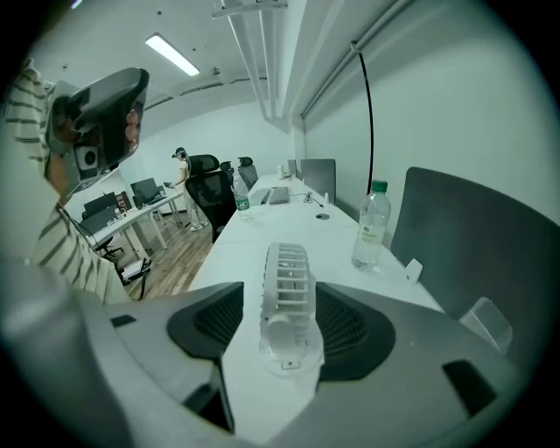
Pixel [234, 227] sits 0.62 m from the camera.
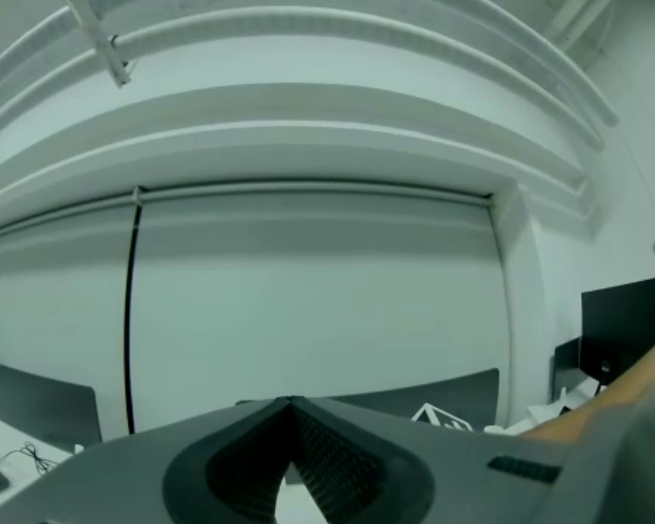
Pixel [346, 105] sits 0.82 m from the camera.
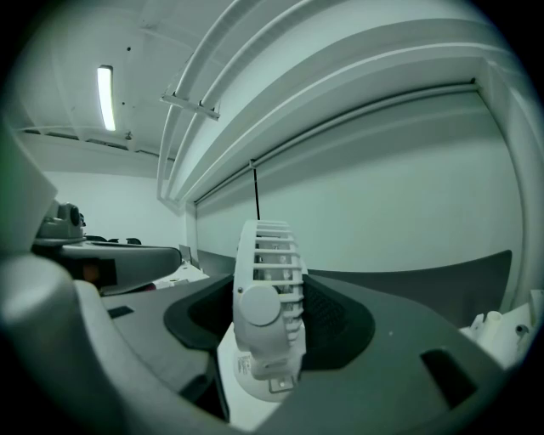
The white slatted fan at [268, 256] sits 0.09 m from the camera.
